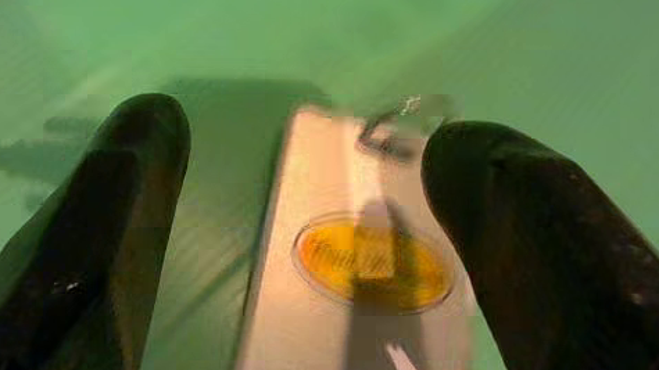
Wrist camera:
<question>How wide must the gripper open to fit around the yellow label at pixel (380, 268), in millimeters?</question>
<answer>Close to 16 millimeters.</answer>
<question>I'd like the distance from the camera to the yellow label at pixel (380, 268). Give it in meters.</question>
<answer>It's roughly 0.11 meters from the lens.</answer>
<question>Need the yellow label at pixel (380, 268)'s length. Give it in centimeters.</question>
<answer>I'd put the yellow label at pixel (380, 268) at 3 centimeters.</answer>
